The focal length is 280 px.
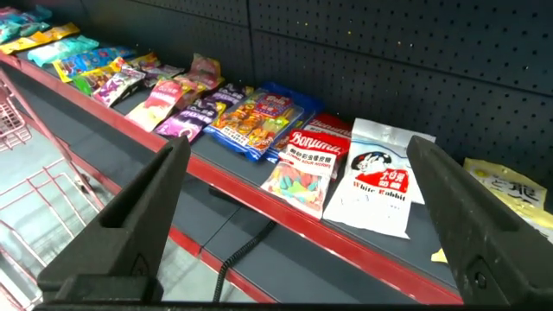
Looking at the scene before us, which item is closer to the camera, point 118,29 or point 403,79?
point 403,79

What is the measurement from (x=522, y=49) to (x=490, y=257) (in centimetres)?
52.1

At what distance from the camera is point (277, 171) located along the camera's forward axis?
0.560 metres

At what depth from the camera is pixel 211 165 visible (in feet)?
1.975

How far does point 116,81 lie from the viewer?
2.663 feet

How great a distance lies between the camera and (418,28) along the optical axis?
49.7cm

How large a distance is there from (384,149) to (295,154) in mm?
170

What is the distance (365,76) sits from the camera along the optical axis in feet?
1.993

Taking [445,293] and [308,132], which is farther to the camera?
[308,132]

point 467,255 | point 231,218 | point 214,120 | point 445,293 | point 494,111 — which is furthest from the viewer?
point 231,218

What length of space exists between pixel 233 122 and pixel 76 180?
0.903 m

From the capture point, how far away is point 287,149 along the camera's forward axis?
1.921ft

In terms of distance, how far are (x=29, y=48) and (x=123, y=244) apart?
4.593ft

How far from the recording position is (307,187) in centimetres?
52.5

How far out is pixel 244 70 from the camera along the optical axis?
796 millimetres

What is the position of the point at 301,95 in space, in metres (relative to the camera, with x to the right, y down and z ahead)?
(0.058, -0.151, 0.700)

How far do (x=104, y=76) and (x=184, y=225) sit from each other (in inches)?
21.04

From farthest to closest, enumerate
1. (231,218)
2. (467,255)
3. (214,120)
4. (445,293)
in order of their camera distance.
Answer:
(231,218)
(214,120)
(445,293)
(467,255)

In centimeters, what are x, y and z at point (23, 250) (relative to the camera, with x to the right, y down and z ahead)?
(-91.7, 34.0, 102.3)

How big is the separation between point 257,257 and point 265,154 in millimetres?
423

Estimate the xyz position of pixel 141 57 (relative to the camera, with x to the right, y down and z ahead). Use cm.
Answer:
(-46.7, -34.1, 96.9)

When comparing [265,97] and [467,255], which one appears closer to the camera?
[467,255]

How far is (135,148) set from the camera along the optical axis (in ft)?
3.917
